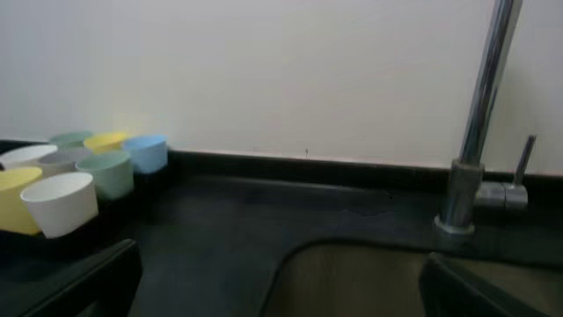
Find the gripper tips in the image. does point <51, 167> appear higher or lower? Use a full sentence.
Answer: In the image, point <51, 167> appears higher than the gripper tips.
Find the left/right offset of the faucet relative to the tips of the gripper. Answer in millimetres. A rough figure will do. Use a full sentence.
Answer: The left-right offset of the faucet with respect to the end effector is 227 millimetres to the right.
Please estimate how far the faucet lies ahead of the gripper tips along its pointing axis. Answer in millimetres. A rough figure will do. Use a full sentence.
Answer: Looking down the gripper's axis, the fingertips are behind the faucet by 234 millimetres.
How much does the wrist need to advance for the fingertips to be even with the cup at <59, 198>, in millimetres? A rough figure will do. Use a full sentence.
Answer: The remaining forward travel before the fingers are even with the cup at <59, 198> is 200 millimetres.
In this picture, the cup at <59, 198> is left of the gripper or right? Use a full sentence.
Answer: Measured against the claw, the cup at <59, 198> lies left.
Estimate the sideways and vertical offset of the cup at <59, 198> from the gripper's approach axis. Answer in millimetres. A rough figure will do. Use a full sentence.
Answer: The alignment correction needed for the cup at <59, 198> in the gripper's frame is 263 millimetres to the left and 121 millimetres down.
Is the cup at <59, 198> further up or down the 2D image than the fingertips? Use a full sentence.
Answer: The cup at <59, 198> is further up in the 2D image.
